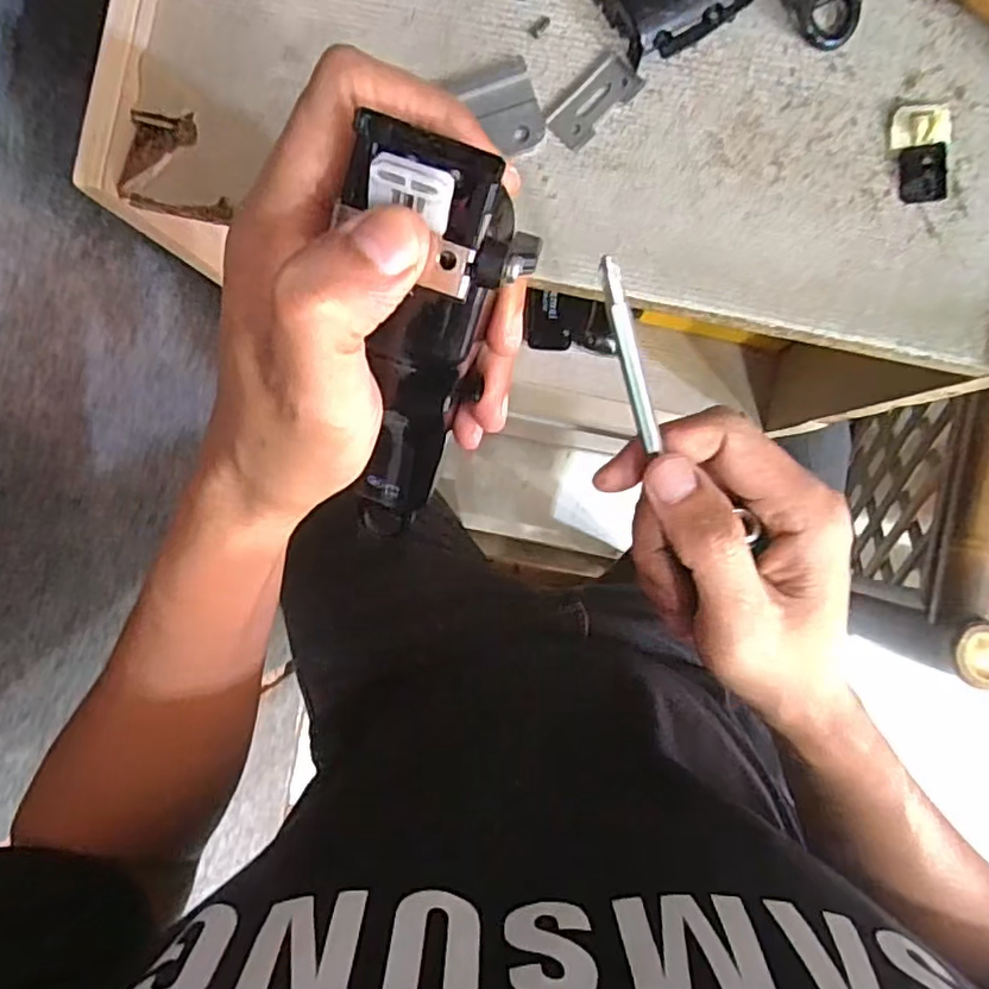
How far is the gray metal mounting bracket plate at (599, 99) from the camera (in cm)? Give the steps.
Edges: (554, 137), (628, 64)
Real size: about 4.2 cm
Apparent size = sqrt((628 - 554)^2 + (137 - 64)^2) = 104 px
Focal length: about 690 px
Distance = focal length * real size / apparent size = 690 * 4.2 / 104 = 27.9 cm
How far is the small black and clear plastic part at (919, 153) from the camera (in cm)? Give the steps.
Edges: (919, 103), (919, 204)
Real size: about 4.0 cm
Apparent size = 204 - 103 = 101 px
Distance = focal length * real size / apparent size = 690 * 4.0 / 101 = 27.3 cm
